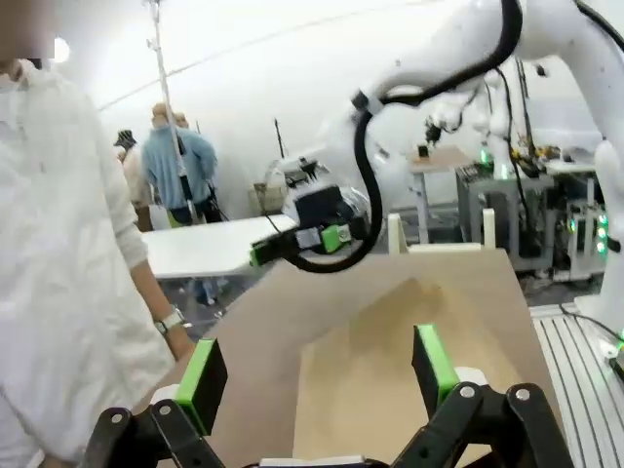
front-most of the spot at pixel [285, 32], the spot at pixel [64, 315]:
spot at pixel [64, 315]
depth to the spot at pixel [268, 99] (metres):
4.02
the spot at pixel [358, 39] depth estimate (metres):
3.48
farther object (the spot at pixel [473, 375] | the spot at pixel [175, 97]):
spot at pixel [175, 97]
the spot at pixel [563, 253] depth from viewpoint (metres):
2.10
